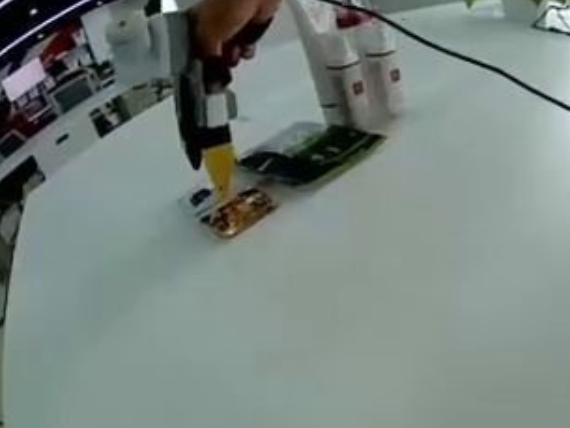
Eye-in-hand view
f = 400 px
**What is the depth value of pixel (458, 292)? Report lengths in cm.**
21.5 cm.

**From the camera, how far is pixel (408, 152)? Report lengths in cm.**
37.3 cm.

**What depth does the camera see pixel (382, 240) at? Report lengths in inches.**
10.9 in.

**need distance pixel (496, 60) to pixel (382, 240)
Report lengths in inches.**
20.4 in.

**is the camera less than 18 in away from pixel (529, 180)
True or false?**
True.

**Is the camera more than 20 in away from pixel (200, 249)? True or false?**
False.

